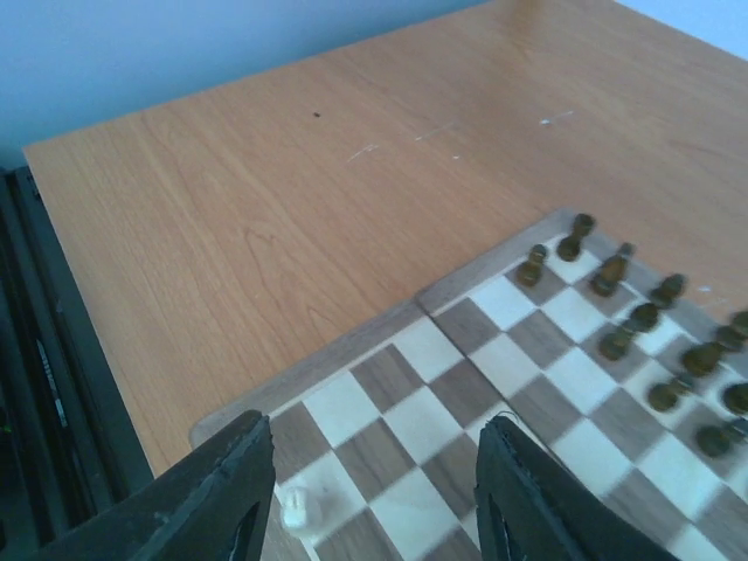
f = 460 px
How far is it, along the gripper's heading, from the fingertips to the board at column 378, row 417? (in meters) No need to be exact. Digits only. 0.11
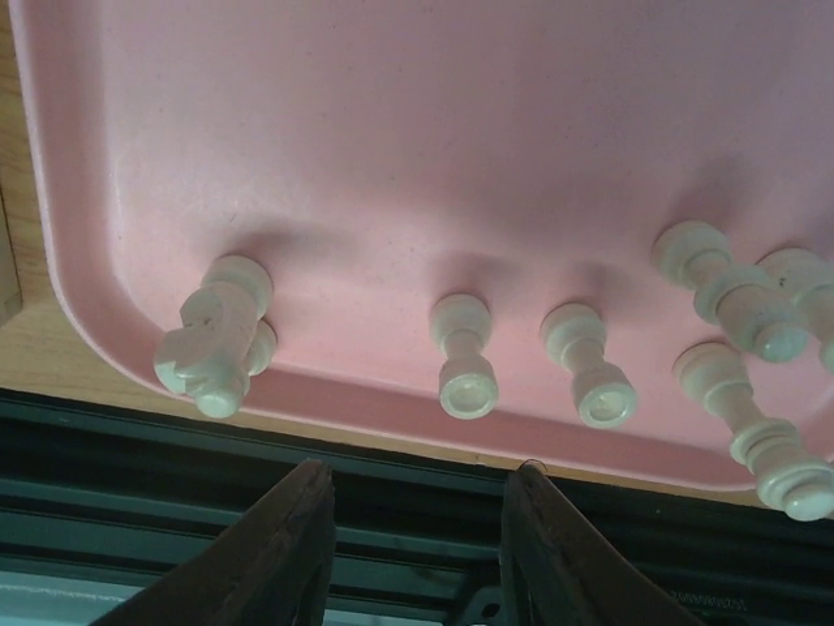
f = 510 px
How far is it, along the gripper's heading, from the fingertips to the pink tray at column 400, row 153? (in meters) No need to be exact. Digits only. 0.05
